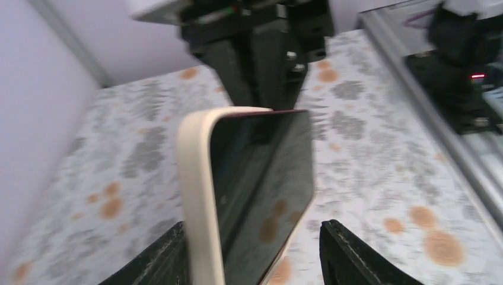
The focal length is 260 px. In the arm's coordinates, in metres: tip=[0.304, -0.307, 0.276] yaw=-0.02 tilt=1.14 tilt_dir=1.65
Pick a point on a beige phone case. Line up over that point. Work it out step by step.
Beige phone case: pixel (198, 123)
Where the gripper would land: (257, 234)
Gap right in the picture ≈ -0.008 m
Gap up in the picture ≈ 0.020 m
Picture right, in the arm's axes = (cos(yaw), sin(yaw)) = (cos(-0.02), sin(-0.02)) = (1.000, -0.020)
Picture up, in the arm's axes = (-sin(yaw), cos(yaw)) = (0.020, 1.000)
Move = gap right × picture right + gap up × picture up = -0.008 × (1.000, -0.020) + 0.020 × (0.020, 1.000) = (-0.008, 0.020) m
Target = tip + move = (0.304, -0.307) + (-0.008, 0.020) = (0.296, -0.287) m
Distance to move = √((-0.008)² + 0.020²) = 0.022 m
Lined up before moving (within 0.02 m)? 0.022 ≥ 0.02, so no
